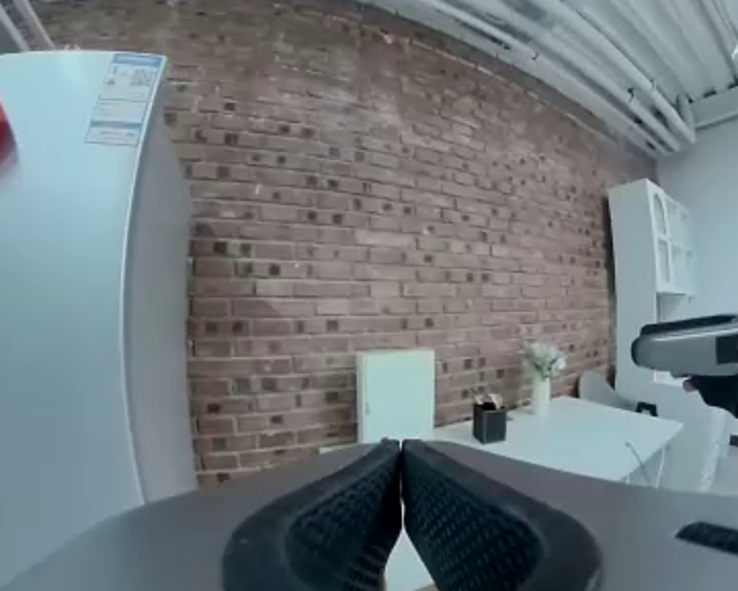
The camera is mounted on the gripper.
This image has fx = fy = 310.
Can you tell if pixel (257, 52) is closer to the camera than pixel (626, 399)? Return a boolean.
true
Work out how far pixel (222, 60) is from pixel (351, 83). No need to be exact. Reply in plain English.
Straight-line distance, pixel (222, 60) to pixel (351, 83): 46 centimeters.
I need to know which of pixel (351, 83) and pixel (232, 249) is farther from the camera. Reply in plain English.
Seen from the camera, of pixel (351, 83) and pixel (232, 249) the further one is pixel (351, 83).
For this image, is the camera closer to pixel (222, 60) or not, when compared with pixel (454, 50)? Return a boolean.
true
Need depth of pixel (322, 163) from the camera. No need to be exact. Reply in plain English.
Looking through the camera, pixel (322, 163) is about 97 centimeters away.
